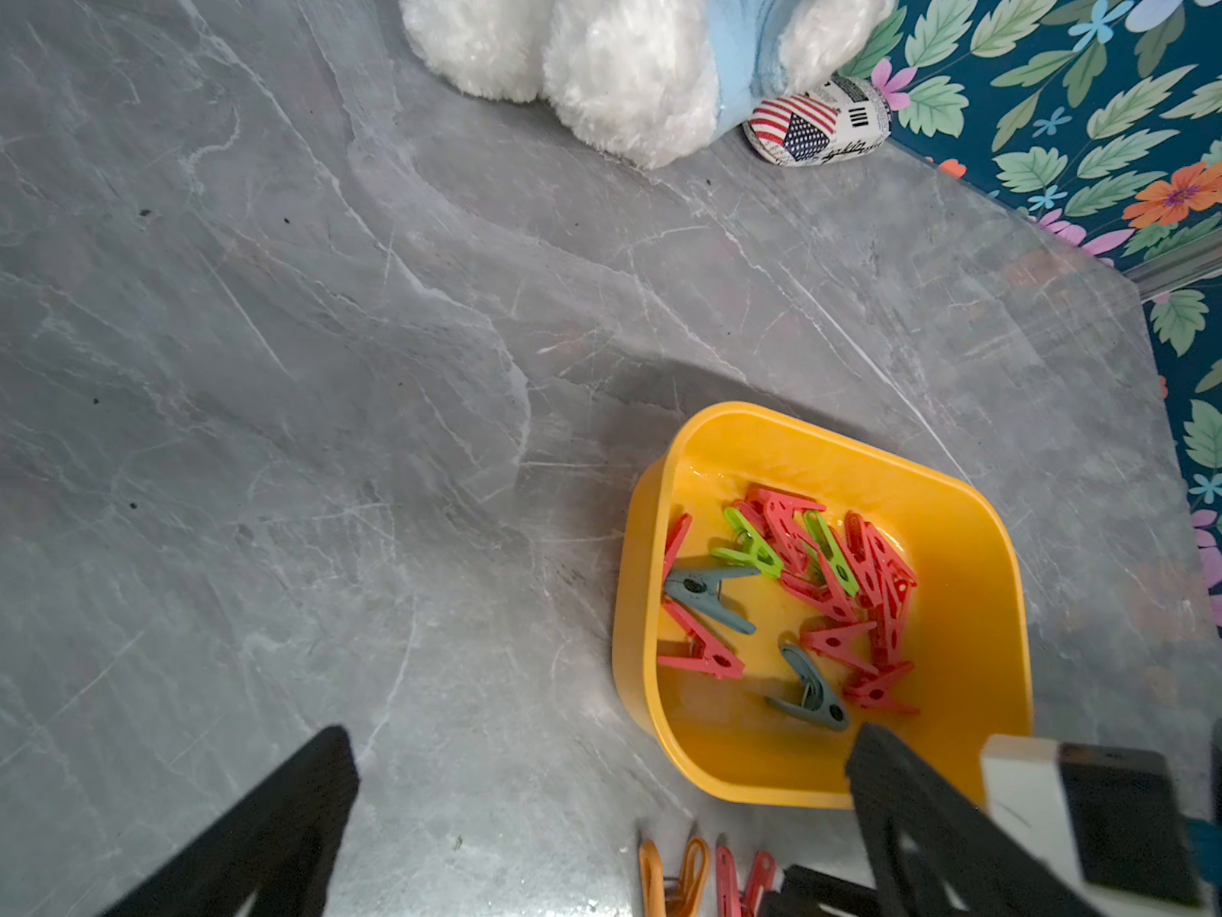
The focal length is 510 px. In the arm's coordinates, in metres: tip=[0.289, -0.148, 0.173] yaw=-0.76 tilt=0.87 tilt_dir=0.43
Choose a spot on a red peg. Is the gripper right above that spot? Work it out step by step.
Red peg: at (828, 641)
Going straight down, the gripper lands at: (471, 686)
Error right in the picture ≈ 0.206 m
Error up in the picture ≈ 0.018 m
Picture right, in the arm's axes = (cos(yaw), sin(yaw)) = (cos(-0.76), sin(-0.76)) = (0.725, -0.689)
Picture up, in the arm's axes = (-sin(yaw), cos(yaw)) = (0.689, 0.725)
Move = error right * picture right + error up * picture up = 0.206 * (0.725, -0.689) + 0.018 * (0.689, 0.725) = (0.162, -0.129) m
Target = tip + move = (0.289, -0.148) + (0.162, -0.129) = (0.451, -0.277) m
Length of the move = sqrt(0.162^2 + (-0.129)^2) = 0.207 m
Lined up (within 0.02 m)? 0.207 >= 0.02, so no
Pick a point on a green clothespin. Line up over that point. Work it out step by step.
Green clothespin: at (817, 526)
Going straight down, the gripper lands at: (471, 686)
Error right in the picture ≈ 0.206 m
Error up in the picture ≈ 0.082 m
Picture right, in the arm's axes = (cos(yaw), sin(yaw)) = (cos(-0.76), sin(-0.76)) = (0.725, -0.689)
Picture up, in the arm's axes = (-sin(yaw), cos(yaw)) = (0.689, 0.725)
Move = error right * picture right + error up * picture up = 0.206 * (0.725, -0.689) + 0.082 * (0.689, 0.725) = (0.206, -0.082) m
Target = tip + move = (0.289, -0.148) + (0.206, -0.082) = (0.495, -0.230) m
Length of the move = sqrt(0.206^2 + (-0.082)^2) = 0.222 m
Lined up to begin with (within 0.02 m)? 0.222 >= 0.02, so no
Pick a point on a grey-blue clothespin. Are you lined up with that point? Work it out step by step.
Grey-blue clothespin: at (690, 587)
Going straight down, the gripper lands at: (471, 686)
Error right in the picture ≈ 0.112 m
Error up in the picture ≈ 0.045 m
Picture right, in the arm's axes = (cos(yaw), sin(yaw)) = (cos(-0.76), sin(-0.76)) = (0.725, -0.689)
Picture up, in the arm's axes = (-sin(yaw), cos(yaw)) = (0.689, 0.725)
Move = error right * picture right + error up * picture up = 0.112 * (0.725, -0.689) + 0.045 * (0.689, 0.725) = (0.112, -0.045) m
Target = tip + move = (0.289, -0.148) + (0.112, -0.045) = (0.401, -0.193) m
Length of the move = sqrt(0.112^2 + (-0.045)^2) = 0.121 m
Lined up (within 0.02 m)? 0.121 >= 0.02, so no
